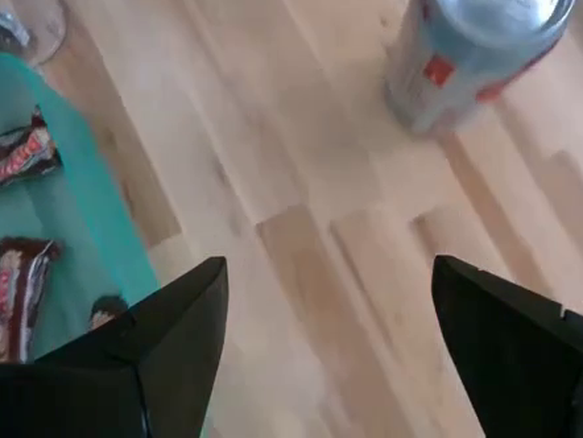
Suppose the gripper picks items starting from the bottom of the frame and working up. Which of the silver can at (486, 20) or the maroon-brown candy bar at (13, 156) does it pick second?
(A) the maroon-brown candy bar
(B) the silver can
(B) the silver can
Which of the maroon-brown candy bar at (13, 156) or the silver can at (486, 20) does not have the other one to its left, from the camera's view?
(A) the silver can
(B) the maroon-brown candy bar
(B) the maroon-brown candy bar
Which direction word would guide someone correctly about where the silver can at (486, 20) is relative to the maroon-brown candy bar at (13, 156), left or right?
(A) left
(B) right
(B) right
